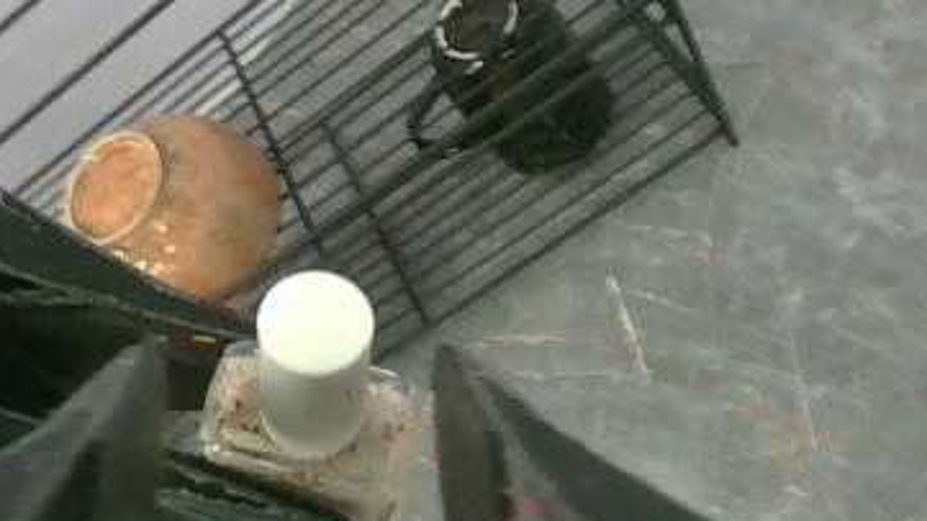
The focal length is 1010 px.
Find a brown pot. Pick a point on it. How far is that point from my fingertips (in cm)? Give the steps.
Where the fingertips would meet: at (300, 368), depth ≈ 14.9 cm
Brown pot: at (173, 193), depth ≈ 51.7 cm
Forward = object depth - fingertip depth = 51.7 - 14.9 = 36.8 cm
Right of the fingertips ≈ -7.0 cm
Down from the fingertips ≈ -3.8 cm
Straight-line distance = √(forward² + right² + down²) = √(36.8² + (-7.0)² + (-3.8)²) = 37.7 cm
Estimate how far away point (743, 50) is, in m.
0.601
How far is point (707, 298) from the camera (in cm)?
55.8
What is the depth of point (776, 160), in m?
0.566
